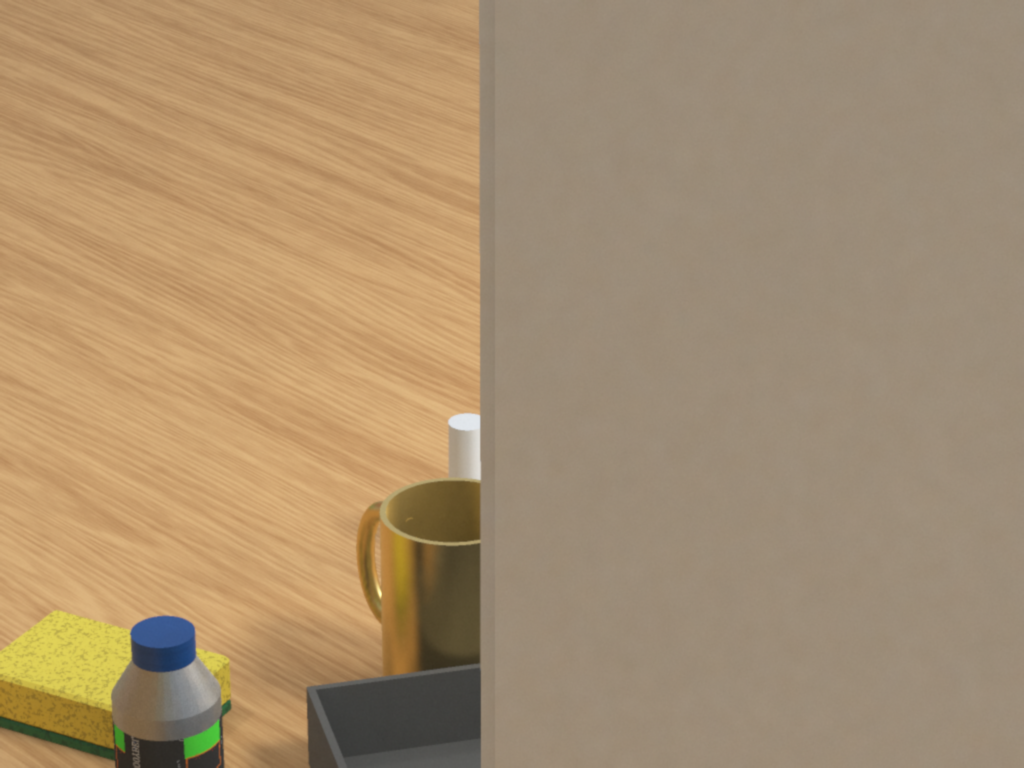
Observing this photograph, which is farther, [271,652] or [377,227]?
[377,227]

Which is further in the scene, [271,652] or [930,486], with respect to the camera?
[271,652]

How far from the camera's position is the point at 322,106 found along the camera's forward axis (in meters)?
2.355

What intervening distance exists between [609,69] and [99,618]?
30.50 inches

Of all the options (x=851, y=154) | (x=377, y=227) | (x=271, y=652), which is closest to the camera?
(x=851, y=154)

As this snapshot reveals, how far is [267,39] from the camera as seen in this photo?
250.2cm

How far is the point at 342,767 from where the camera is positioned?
1.407m

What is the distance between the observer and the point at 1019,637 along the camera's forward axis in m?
0.966

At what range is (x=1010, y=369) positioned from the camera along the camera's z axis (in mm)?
929

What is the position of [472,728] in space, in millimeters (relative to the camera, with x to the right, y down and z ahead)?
(-20, 172, 1504)

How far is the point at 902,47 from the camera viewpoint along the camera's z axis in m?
0.896

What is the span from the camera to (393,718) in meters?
1.489

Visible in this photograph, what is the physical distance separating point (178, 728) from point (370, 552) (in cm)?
20.4

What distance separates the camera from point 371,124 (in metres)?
2.318

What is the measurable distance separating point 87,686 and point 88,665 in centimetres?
2.1

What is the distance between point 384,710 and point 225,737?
3.43 inches

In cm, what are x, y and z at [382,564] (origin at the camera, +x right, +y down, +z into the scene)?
(-6.5, 9.0, 150.3)

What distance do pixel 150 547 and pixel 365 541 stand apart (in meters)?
0.188

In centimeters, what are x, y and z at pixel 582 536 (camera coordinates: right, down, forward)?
(2.3, 5.0, 99.5)

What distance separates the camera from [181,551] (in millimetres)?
1691

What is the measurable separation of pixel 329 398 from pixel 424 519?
34.9 centimetres

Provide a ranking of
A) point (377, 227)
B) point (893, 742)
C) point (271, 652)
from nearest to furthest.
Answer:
point (893, 742) < point (271, 652) < point (377, 227)
